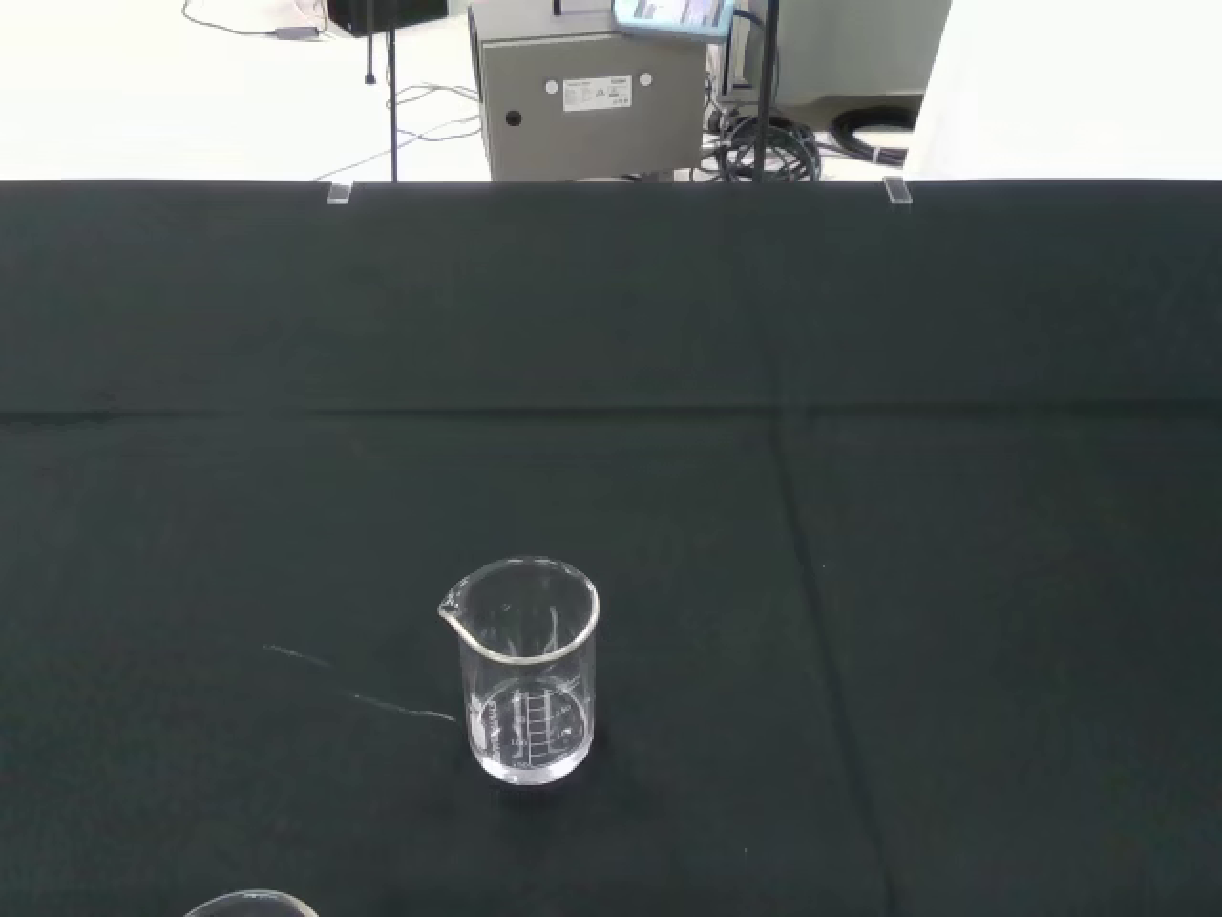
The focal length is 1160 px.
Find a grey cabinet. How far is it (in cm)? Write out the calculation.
Position in the image: (594, 86)
Edges: (480, 90), (703, 90)
Size in the image = 703 − 480 = 223 px
Physical size ≈ 43.1 cm
Depth = focal length × physical size ÷ size in the image = 1160 × 43.1 ÷ 223 = 224.2 cm
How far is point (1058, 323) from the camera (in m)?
0.898
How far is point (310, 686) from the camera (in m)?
0.620
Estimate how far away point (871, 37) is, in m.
2.800
